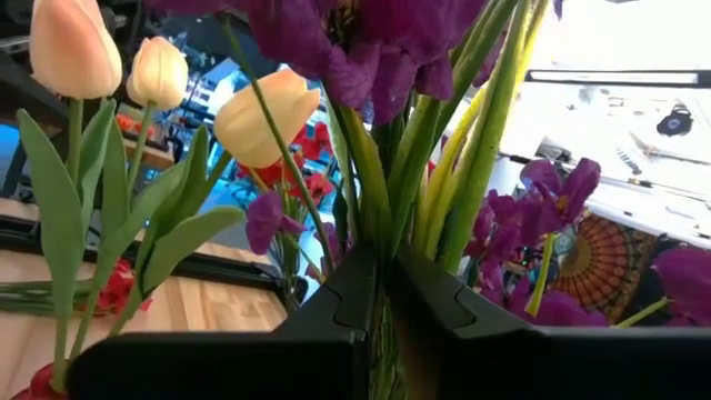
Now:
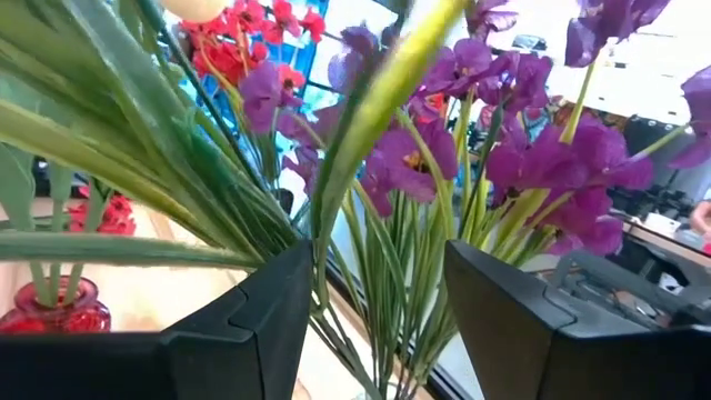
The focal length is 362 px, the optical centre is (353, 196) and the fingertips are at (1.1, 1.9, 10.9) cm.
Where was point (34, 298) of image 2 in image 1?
[49, 381]
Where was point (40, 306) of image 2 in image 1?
[51, 389]
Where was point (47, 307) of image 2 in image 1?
[57, 392]
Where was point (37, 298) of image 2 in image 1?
[51, 381]
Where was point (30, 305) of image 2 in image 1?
[44, 387]
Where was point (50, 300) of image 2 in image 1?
[61, 385]
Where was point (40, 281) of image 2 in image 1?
[60, 363]
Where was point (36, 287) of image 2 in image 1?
[54, 368]
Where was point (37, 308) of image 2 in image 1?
[48, 392]
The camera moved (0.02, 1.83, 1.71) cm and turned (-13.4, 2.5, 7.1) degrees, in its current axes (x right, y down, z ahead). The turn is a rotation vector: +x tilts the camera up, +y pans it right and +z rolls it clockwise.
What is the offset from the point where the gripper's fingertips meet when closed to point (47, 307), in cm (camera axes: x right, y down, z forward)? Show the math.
Match in image 1: (57, 392)
Lens distortion: too large to triangulate
Depth by eye ≈ 18.8 cm
Right of the camera ≈ -16.2 cm
Down from the camera ≈ 5.8 cm
Offset = (right, down, depth) − fingertips = (-16.2, 5.8, 18.8) − (1.1, 1.9, 10.9) = (-17.3, 3.9, 7.9) cm
Would the fingertips close on that exact spot? no
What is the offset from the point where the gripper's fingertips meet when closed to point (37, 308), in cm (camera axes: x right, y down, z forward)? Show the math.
Match in image 1: (48, 392)
Lens distortion: too large to triangulate
Depth by eye ≈ 18.6 cm
Right of the camera ≈ -16.5 cm
Down from the camera ≈ 5.8 cm
Offset = (right, down, depth) − fingertips = (-16.5, 5.8, 18.6) − (1.1, 1.9, 10.9) = (-17.6, 3.9, 7.7) cm
Would the fingertips close on that exact spot? no
